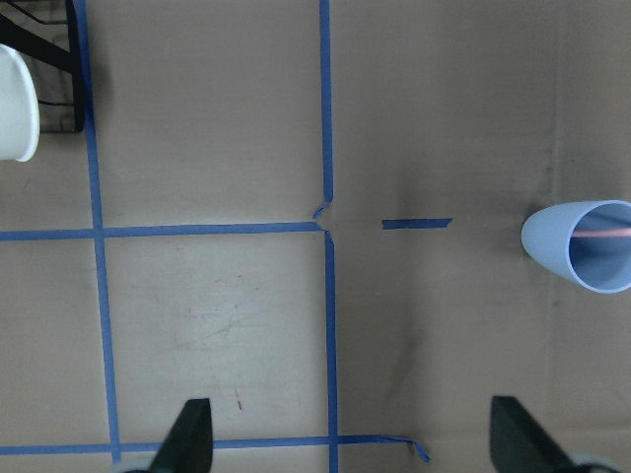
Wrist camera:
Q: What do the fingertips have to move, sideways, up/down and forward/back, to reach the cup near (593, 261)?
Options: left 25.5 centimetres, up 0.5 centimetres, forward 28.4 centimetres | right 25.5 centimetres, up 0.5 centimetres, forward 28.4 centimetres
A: right 25.5 centimetres, up 0.5 centimetres, forward 28.4 centimetres
